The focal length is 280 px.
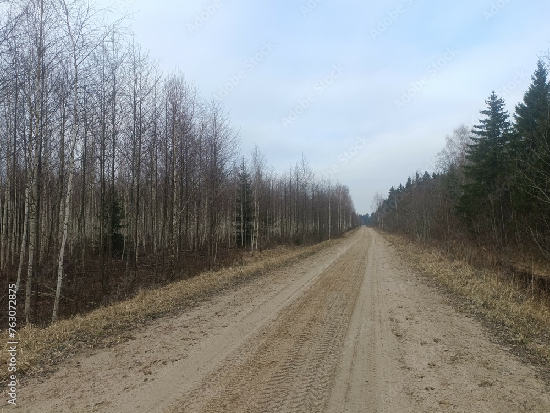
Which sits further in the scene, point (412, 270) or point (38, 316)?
point (412, 270)

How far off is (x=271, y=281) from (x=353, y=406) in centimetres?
710

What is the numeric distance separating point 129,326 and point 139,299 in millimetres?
2502

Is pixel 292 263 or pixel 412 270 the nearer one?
pixel 412 270

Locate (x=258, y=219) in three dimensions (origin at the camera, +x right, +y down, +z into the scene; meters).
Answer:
(-1.51, 1.19, 24.89)

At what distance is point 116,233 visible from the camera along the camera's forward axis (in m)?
18.4

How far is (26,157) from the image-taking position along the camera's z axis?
8.88 meters

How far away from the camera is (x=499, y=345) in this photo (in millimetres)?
4508

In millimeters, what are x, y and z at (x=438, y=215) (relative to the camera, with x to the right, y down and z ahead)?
(14974, 859, 25375)

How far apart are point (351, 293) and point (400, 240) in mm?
30700

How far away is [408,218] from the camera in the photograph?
40.0 m

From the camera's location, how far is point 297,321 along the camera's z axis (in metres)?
5.47

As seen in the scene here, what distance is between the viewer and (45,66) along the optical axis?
26.5 ft

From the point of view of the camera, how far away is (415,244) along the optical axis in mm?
25750

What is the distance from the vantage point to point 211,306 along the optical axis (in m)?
6.84

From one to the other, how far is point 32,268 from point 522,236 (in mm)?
23651

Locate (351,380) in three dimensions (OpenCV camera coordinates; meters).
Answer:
(0.95, 2.14, 3.41)

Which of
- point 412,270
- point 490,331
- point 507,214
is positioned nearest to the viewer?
point 490,331

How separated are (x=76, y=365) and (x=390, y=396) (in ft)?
13.5

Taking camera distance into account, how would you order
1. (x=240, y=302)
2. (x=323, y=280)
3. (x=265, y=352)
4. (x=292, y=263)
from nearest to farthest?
(x=265, y=352) → (x=240, y=302) → (x=323, y=280) → (x=292, y=263)

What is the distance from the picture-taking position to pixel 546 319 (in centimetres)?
581

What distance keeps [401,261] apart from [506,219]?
10050mm

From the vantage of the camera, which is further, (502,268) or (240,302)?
(502,268)
